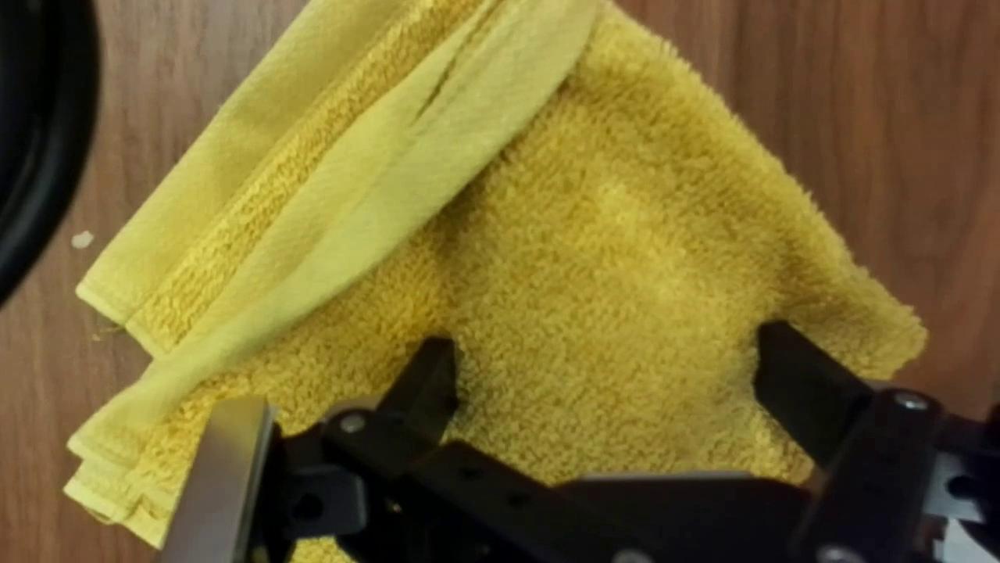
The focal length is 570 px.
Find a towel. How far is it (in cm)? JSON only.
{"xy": [608, 235], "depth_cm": 14.8}
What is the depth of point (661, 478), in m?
0.096
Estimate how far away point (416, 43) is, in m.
0.138
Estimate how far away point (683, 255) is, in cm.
15.3
